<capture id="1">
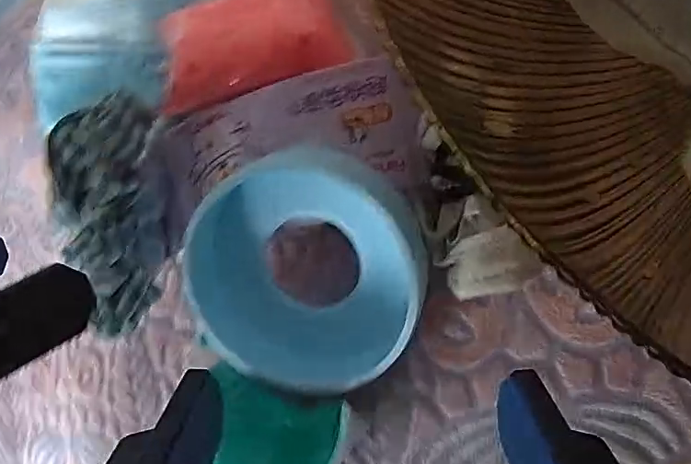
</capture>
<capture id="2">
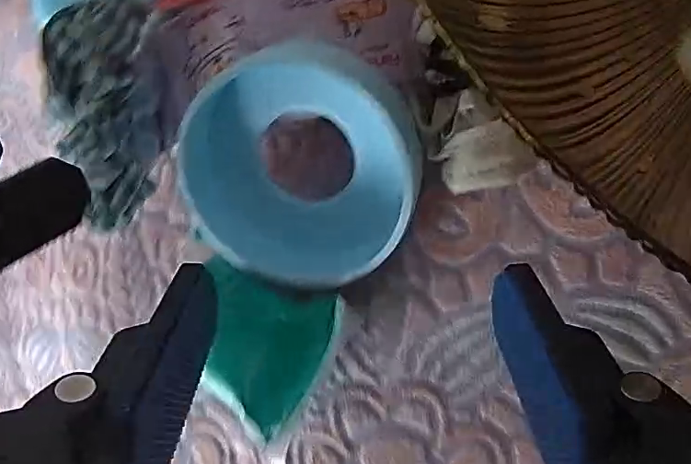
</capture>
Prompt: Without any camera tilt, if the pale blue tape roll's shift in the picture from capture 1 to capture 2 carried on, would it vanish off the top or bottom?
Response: top

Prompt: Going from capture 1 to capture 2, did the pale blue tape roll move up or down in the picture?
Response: up

